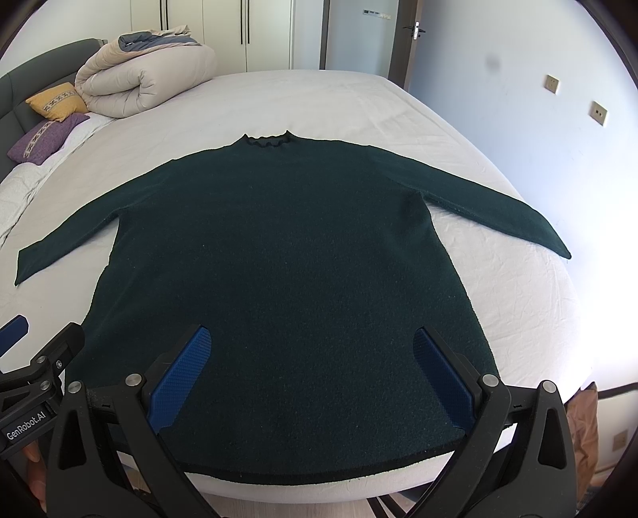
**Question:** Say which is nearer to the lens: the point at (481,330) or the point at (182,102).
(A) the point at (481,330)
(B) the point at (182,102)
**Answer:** (A)

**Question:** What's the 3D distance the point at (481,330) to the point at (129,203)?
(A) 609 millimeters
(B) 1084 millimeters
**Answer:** (A)

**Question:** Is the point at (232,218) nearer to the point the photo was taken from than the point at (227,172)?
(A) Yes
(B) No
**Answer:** (A)

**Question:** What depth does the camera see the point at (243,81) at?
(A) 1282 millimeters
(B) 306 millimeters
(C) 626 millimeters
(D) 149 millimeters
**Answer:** (A)

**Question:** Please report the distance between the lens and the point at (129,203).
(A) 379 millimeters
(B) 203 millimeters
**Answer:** (A)

